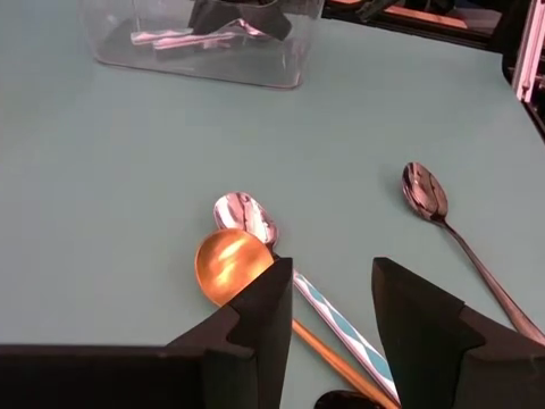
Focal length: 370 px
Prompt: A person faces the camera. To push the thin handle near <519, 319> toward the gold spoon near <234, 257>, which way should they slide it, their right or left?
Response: Right.

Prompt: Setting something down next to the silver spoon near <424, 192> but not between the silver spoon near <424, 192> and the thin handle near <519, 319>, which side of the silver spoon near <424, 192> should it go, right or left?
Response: Left.

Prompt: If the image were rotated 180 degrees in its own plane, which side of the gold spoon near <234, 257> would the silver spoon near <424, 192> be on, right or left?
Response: Left.

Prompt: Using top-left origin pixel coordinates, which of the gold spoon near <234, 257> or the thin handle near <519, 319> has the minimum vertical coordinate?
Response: The gold spoon.

